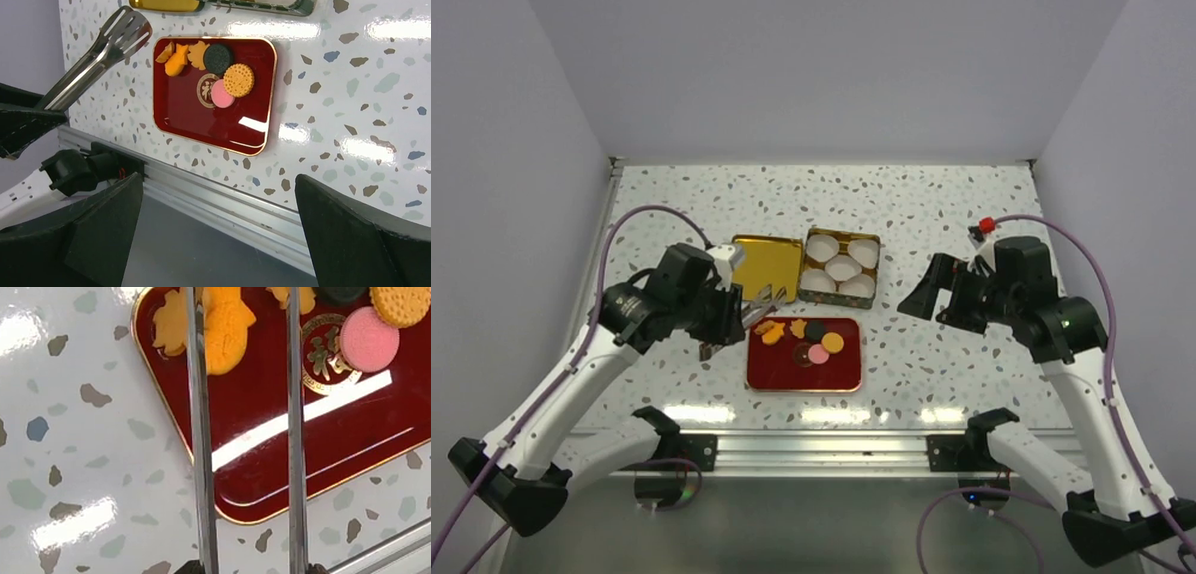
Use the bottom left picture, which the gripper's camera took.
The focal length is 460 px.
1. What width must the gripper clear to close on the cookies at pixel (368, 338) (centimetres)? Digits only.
4.4
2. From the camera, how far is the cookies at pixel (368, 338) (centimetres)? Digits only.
31.8
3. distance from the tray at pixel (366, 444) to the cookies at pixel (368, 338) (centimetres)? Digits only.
7.8
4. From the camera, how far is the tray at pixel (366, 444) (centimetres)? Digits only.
34.9
